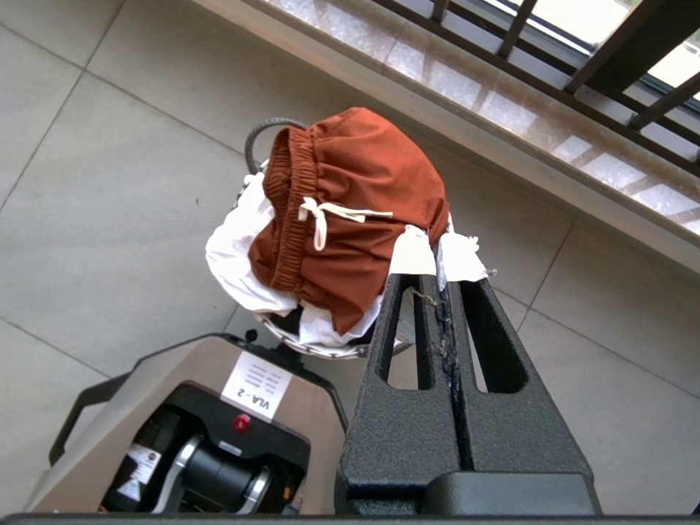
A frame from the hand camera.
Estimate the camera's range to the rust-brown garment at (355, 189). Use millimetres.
That's 661 mm.

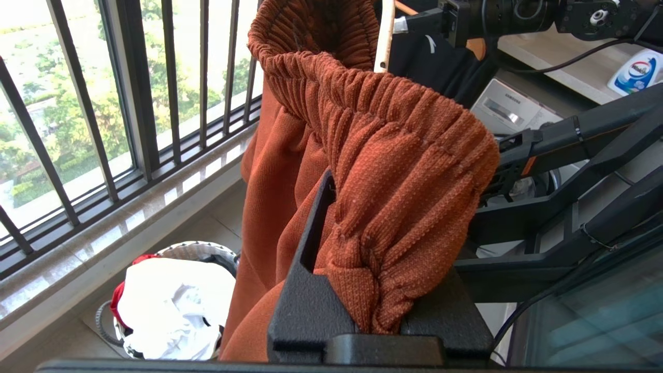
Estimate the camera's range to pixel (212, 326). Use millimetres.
That's 987 mm.

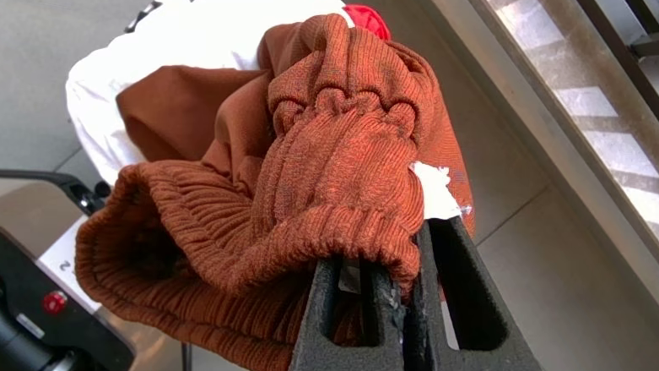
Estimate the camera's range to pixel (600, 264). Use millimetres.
That's 1077 mm.

